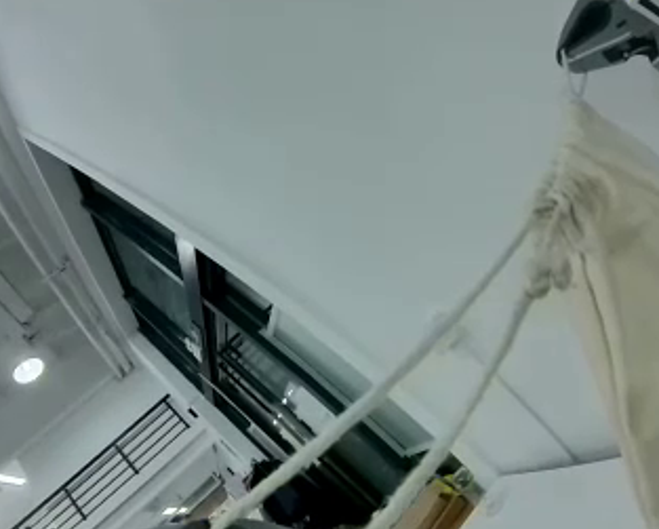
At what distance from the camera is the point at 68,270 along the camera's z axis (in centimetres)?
356.6

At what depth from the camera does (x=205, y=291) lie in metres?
2.308

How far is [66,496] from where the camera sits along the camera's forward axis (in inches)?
142.58

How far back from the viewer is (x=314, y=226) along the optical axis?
104.8 centimetres

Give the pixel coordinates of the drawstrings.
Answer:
(333, 422)

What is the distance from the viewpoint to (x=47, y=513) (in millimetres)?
3230

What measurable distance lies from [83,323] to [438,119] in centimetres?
555.7

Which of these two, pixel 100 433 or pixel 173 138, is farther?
pixel 100 433

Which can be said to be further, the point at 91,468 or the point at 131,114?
the point at 91,468

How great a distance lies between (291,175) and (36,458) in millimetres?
8080

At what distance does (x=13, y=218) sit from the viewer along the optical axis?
261.0 cm

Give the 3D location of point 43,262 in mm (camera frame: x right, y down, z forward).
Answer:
(-3623, -288, 3168)

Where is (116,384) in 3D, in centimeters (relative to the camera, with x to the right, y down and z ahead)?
(-459.7, 249.3, 561.6)

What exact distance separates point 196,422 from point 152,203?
500.2 cm

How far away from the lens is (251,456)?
4122 millimetres

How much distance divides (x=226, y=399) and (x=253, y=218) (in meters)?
3.355

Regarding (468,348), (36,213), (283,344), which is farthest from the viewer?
(36,213)

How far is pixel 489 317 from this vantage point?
0.812 m
